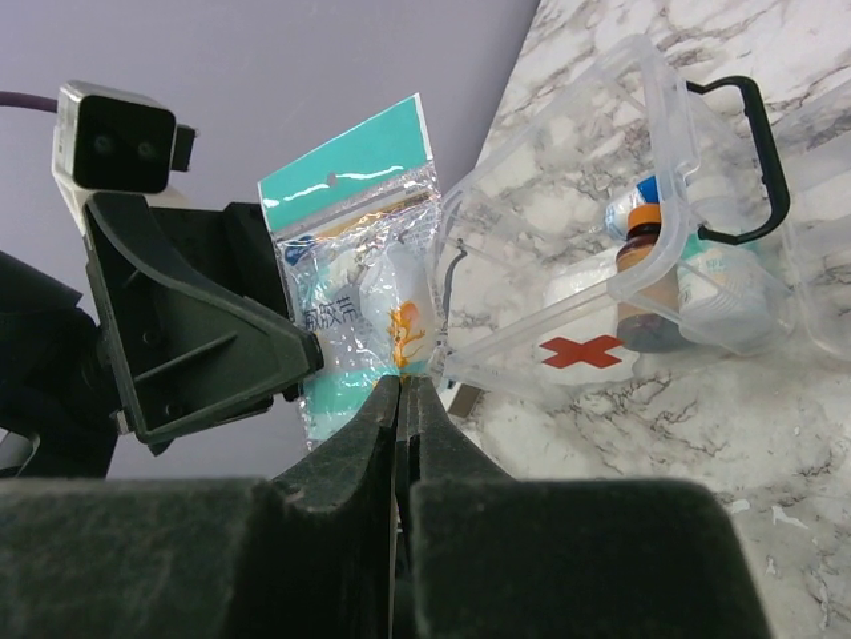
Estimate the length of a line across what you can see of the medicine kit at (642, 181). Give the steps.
True size: about 21.1 cm
Edge pixels: (642, 36), (642, 377)
Apparent size = 377 - 36 = 341 px
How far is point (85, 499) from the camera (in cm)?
3.4
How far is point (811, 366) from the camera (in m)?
0.27
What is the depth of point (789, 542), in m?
0.26
